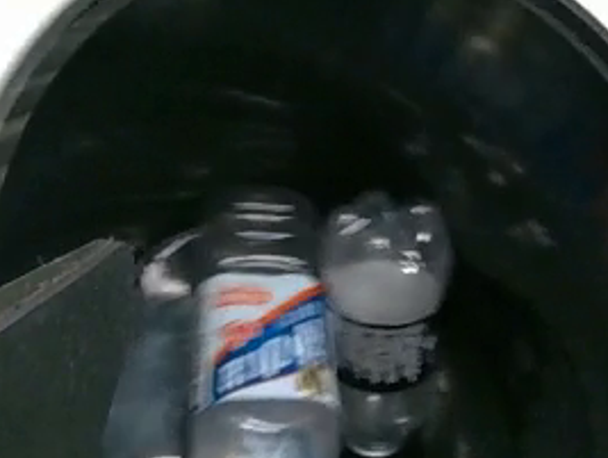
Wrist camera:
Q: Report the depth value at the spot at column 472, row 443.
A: About 40.4 cm.
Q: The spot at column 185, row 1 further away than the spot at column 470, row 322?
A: No.
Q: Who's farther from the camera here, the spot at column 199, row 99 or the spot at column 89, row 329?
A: The spot at column 199, row 99.
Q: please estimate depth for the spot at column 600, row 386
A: About 33.2 cm.
